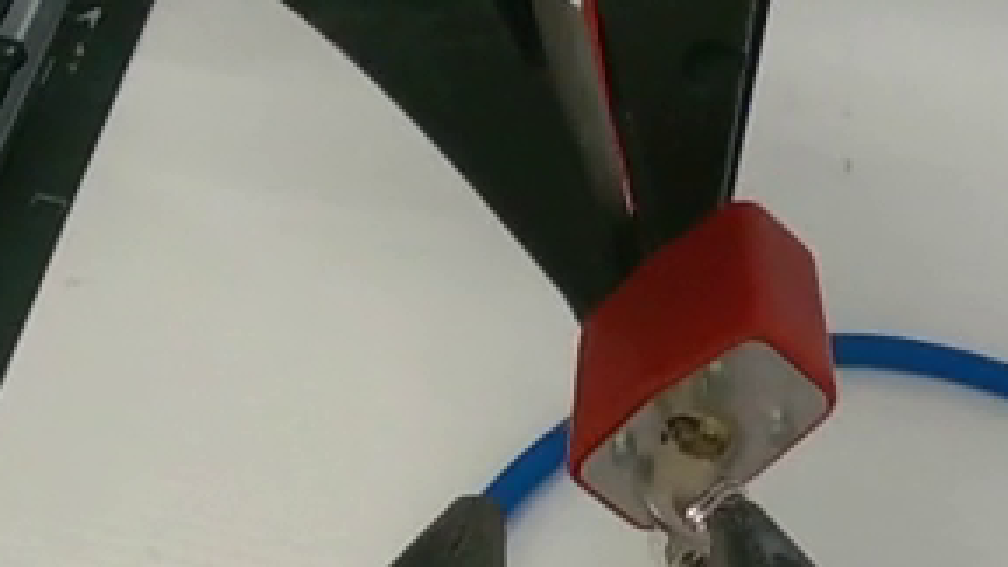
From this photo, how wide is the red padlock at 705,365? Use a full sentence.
The breadth of the red padlock at 705,365 is about 4.1 cm.
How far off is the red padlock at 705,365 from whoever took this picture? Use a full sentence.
Looking through the camera, the red padlock at 705,365 is about 16.5 cm away.
